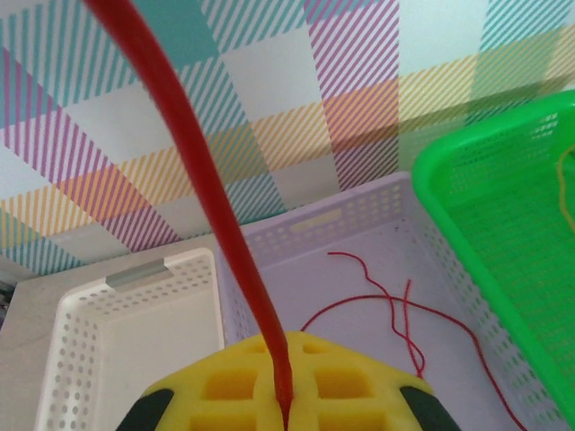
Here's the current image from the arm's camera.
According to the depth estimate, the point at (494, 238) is 42.3 cm from the camera.
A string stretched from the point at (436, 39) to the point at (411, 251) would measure 24.1 cm.
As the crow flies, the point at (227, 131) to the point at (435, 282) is 30.2 cm.
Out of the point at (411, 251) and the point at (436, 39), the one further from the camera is the point at (411, 251).
